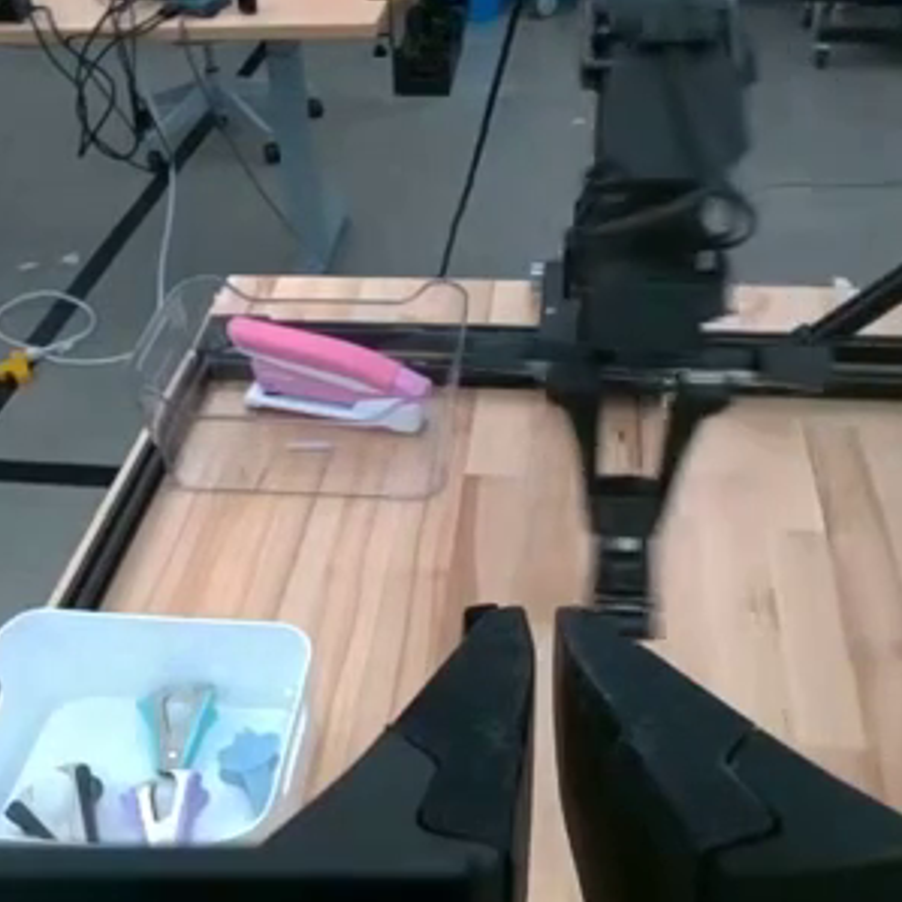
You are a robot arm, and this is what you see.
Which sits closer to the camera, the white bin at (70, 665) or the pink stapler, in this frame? The white bin.
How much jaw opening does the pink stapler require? 2.7 in.
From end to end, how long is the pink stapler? 6.0 in.
